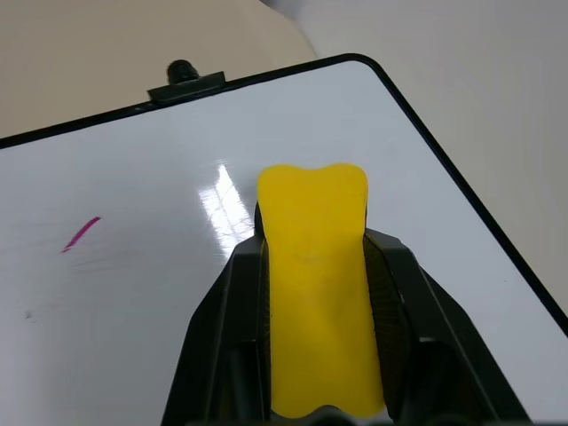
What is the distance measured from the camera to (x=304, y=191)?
10.2 centimetres

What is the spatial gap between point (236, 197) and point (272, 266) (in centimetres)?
3.7

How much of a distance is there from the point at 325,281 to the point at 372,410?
3.0cm

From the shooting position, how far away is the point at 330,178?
104mm

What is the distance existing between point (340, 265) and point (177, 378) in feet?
0.159

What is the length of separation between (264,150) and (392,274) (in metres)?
0.070

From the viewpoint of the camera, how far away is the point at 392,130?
0.432 feet

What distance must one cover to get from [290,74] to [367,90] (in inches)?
1.25

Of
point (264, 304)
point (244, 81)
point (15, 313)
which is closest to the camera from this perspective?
point (264, 304)

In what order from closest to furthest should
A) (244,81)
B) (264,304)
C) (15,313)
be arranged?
(264,304) < (15,313) < (244,81)

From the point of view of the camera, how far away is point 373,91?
14.0 centimetres

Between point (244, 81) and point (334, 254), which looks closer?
point (334, 254)

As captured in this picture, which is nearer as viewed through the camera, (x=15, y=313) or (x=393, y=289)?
(x=393, y=289)

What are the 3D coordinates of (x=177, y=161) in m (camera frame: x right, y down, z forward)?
(-0.035, -0.018, 0.122)

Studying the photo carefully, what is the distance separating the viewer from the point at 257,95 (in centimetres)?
13.5

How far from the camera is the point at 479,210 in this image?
11.9cm

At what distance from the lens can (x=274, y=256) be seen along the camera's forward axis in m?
0.092

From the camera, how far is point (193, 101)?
13.1cm

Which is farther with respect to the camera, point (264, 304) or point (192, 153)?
point (192, 153)

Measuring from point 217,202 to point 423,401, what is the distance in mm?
81

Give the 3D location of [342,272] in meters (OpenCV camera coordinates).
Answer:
(0.016, 0.015, 0.090)

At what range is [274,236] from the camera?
0.312ft

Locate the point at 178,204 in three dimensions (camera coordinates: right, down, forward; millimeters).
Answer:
(-33, -3, 116)
